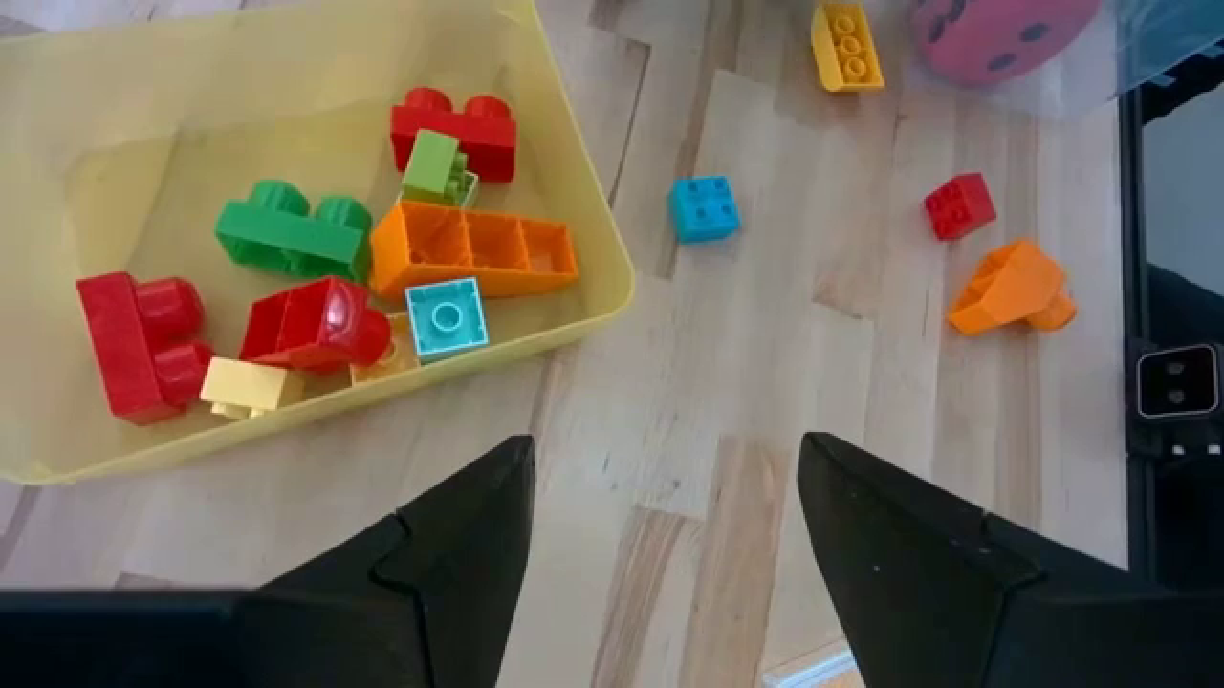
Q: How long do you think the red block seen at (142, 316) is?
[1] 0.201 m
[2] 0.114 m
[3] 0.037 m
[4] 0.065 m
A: 4
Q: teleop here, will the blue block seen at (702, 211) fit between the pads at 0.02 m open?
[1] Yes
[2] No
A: 2
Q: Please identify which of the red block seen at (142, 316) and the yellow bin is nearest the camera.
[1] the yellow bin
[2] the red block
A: 2
